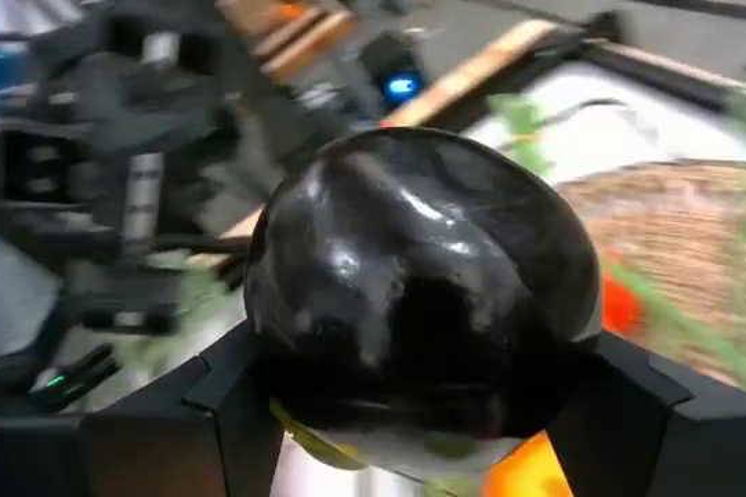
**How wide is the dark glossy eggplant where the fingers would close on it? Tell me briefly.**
About 5.9 centimeters.

